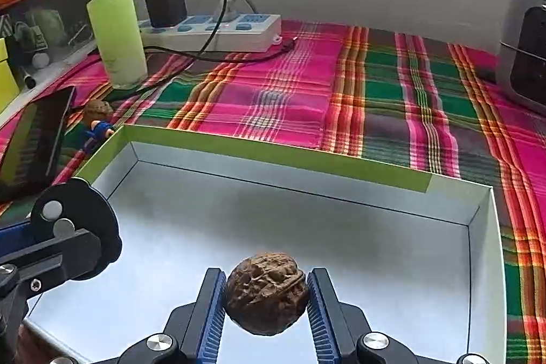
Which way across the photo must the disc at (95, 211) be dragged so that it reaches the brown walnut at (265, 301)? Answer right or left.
Right.

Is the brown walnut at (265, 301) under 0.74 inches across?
Nope.

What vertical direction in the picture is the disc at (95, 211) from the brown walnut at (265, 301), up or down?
Up.

